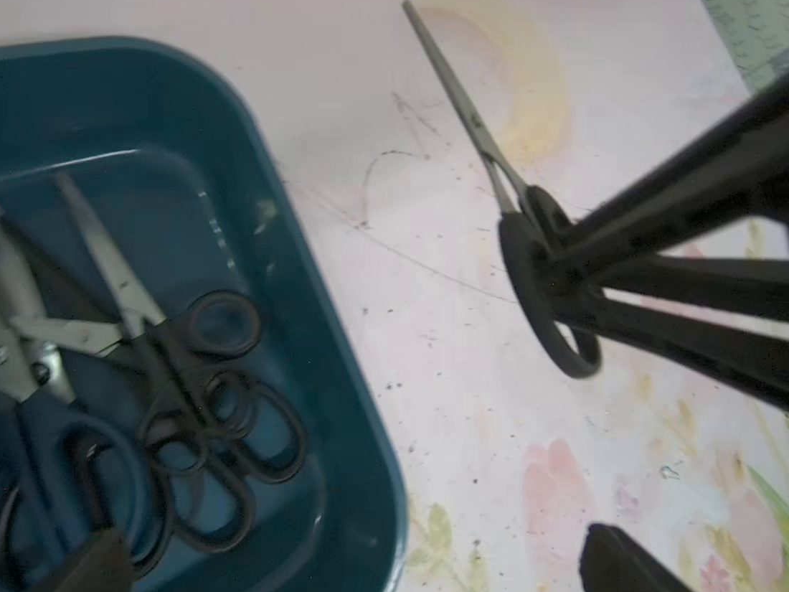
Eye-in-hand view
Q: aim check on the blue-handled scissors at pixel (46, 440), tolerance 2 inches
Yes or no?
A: No.
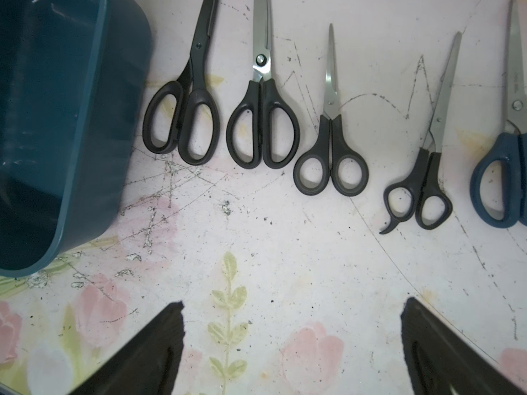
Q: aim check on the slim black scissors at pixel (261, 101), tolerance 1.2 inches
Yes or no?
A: No.
